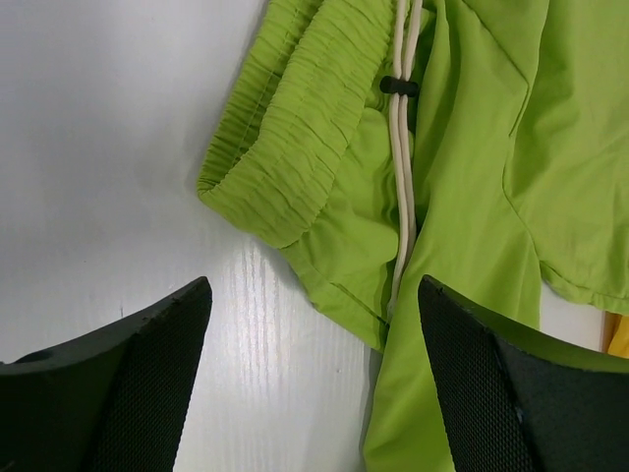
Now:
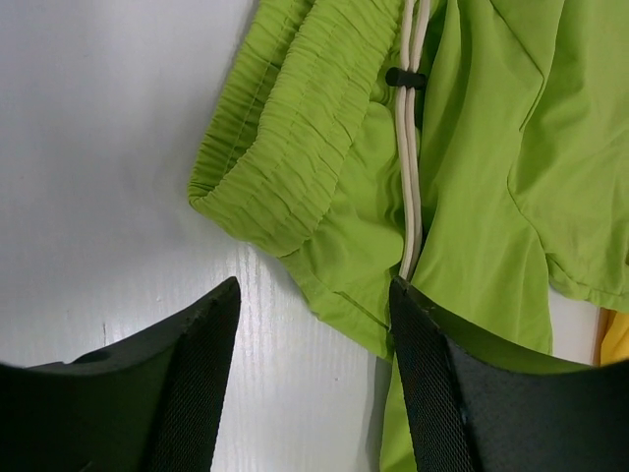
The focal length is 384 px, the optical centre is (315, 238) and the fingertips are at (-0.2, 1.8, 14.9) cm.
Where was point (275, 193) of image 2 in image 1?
[276, 188]
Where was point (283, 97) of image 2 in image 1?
[283, 102]
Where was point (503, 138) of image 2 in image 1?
[490, 139]
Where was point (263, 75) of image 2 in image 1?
[266, 83]
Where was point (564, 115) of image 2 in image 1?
[555, 121]
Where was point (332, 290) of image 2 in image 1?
[330, 281]
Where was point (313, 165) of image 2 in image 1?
[310, 163]
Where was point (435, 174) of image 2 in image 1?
[427, 174]
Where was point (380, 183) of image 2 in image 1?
[376, 183]
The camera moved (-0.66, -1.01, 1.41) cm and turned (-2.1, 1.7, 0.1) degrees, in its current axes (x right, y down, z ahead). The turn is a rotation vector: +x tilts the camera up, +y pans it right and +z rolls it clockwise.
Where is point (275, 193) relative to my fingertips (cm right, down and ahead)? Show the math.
Match in image 1: (276, 188)
Lens distortion: small
Corrected for the turn = (276, 188) rotated by (2.1, -1.7, -0.1) degrees = (264, 173)
Shift in y = 173 - 193 = -20 px
Pixels from centre = 173 - 238 = -65 px
Depth = (focal length * move down - pixels from centre * move ahead) / shift = (384 * (-1.01) - (-65) * 1.41) / (-20) = (-387.84 - (-91.65)) / (-20) = -296.19 / (-20) = 14.8 cm
Right of the camera = (x - centre x) * depth / focal length = (275 - 315) * 14.8 / 384 = -1.5 cm
Down from the camera = (y - centre y) * depth / focal length = (193 - 238) * 14.8 / 384 = -1.7 cm
Offset = (right, down, depth) - fingertips = (-1.5, -1.7, 14.8) - (-0.2, 1.8, 14.9) = (-1.3, -3.5, -0.1) cm
Between the fingers? no
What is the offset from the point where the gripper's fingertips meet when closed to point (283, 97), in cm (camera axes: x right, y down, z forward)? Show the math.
Match in image 1: (283, 102)
Lens distortion: small
Corrected for the turn = (283, 102) rotated by (2.1, -1.7, -0.1) degrees = (271, 86)
Shift in x = 271 - 283 = -12 px
Pixels from centre = 271 - 315 = -44 px
Depth = (focal length * move right - pixels from centre * move ahead) / shift = (384 * (-0.66) - (-44) * 1.41) / (-12) = (-253.44 - (-62.04)) / (-12) = -191.4 / (-12) = 16.0 cm
Right of the camera = (x - centre x) * depth / focal length = (283 - 315) * 16.0 / 384 = -1.3 cm
Down from the camera = (y - centre y) * depth / focal length = (97 - 238) * 16.0 / 384 = -5.9 cm
Offset = (right, down, depth) - fingertips = (-1.3, -5.9, 16.0) - (-0.2, 1.8, 14.9) = (-1.1, -7.7, 1.1) cm
Between the fingers? no
